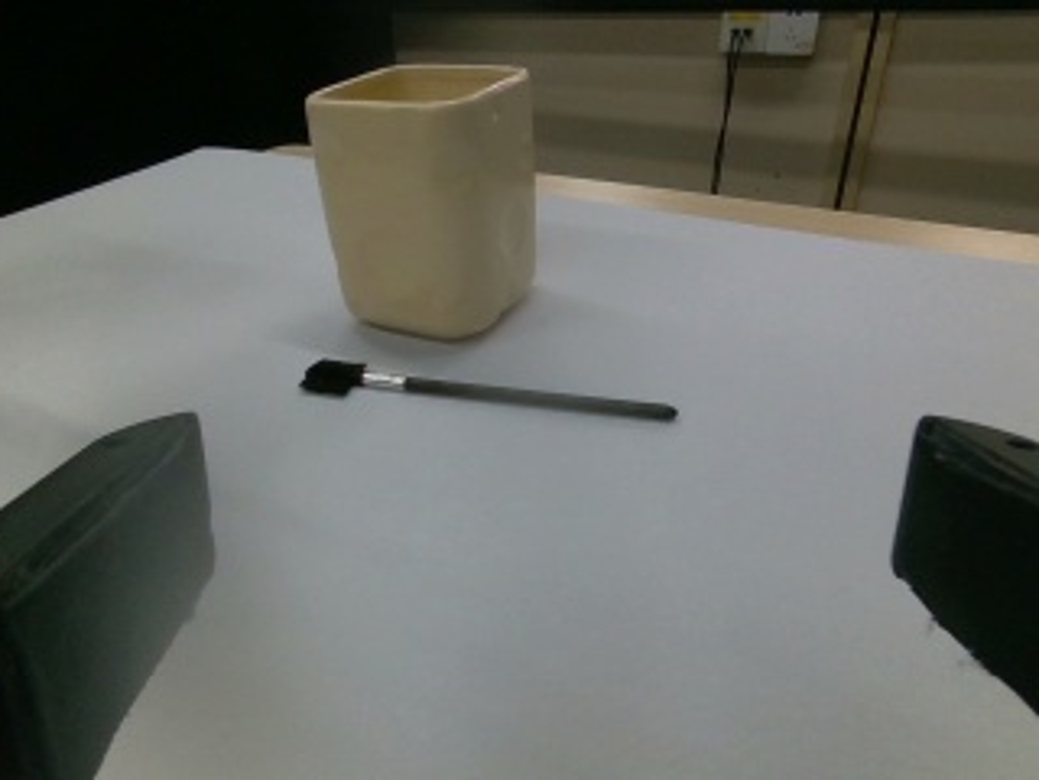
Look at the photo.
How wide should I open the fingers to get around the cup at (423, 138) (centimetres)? About 9.7 cm across.
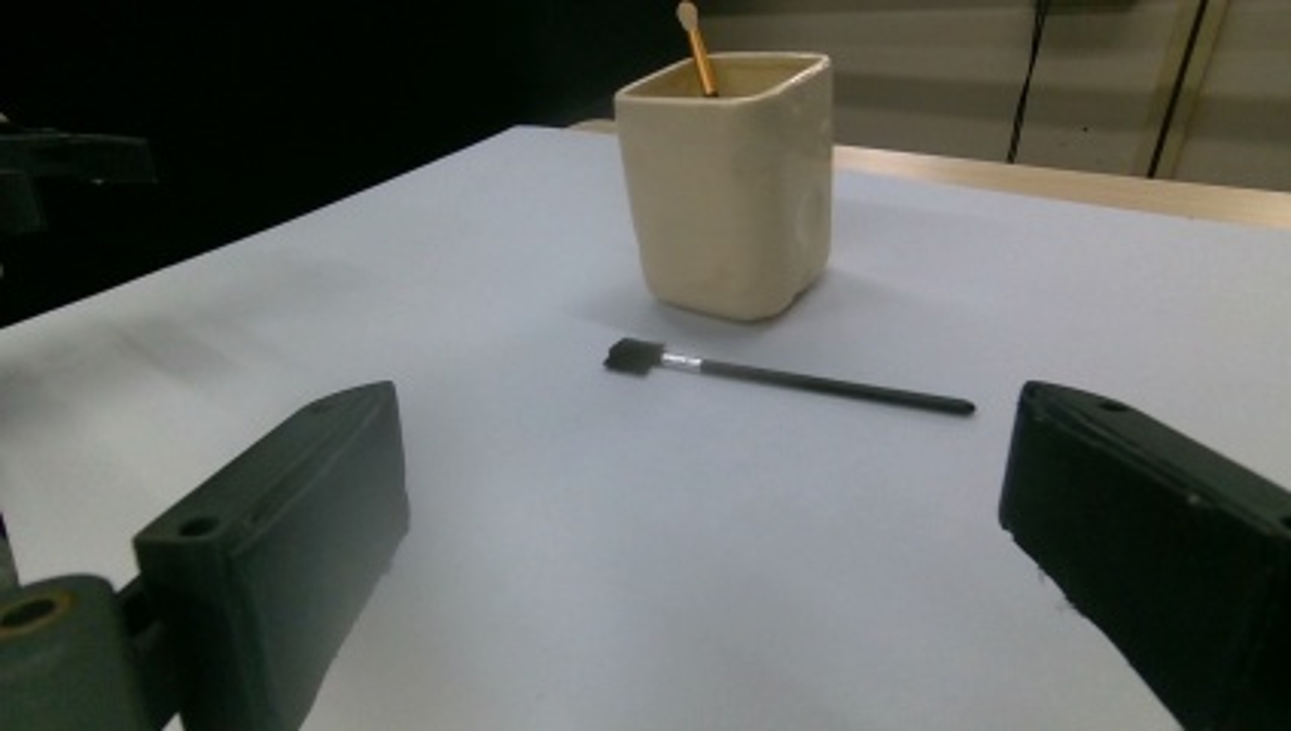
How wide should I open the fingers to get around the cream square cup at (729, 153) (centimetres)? About 9.6 cm across.
